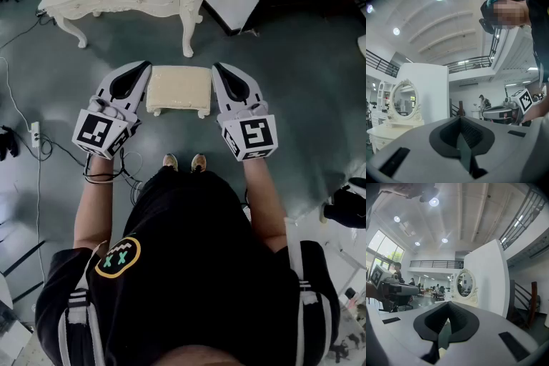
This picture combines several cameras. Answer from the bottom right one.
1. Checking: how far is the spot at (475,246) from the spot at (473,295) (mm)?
4226 mm
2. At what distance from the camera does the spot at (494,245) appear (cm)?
81.3 cm
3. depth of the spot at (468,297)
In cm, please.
102.7 cm
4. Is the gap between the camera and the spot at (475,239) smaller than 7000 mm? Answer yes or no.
yes
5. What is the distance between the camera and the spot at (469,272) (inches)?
43.3 in
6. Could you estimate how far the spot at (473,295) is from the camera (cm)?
98.1 cm
